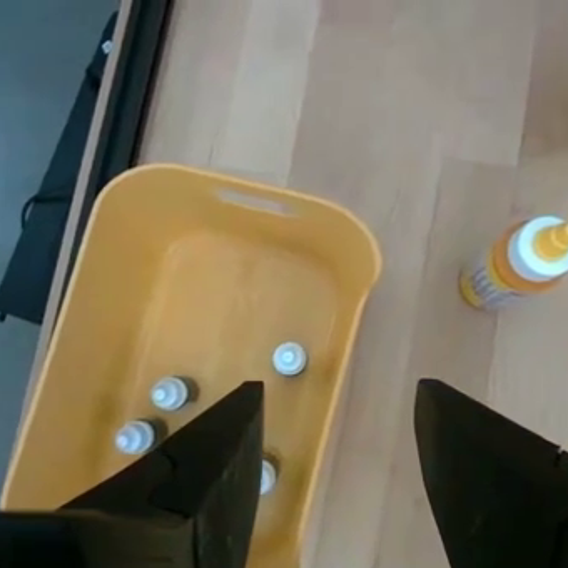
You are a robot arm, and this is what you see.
Q: Estimate the straight-line distance from the gripper tips to the yellow bin at (x=206, y=251). Answer in millimetres. Roughly is fine.
A: 241 mm
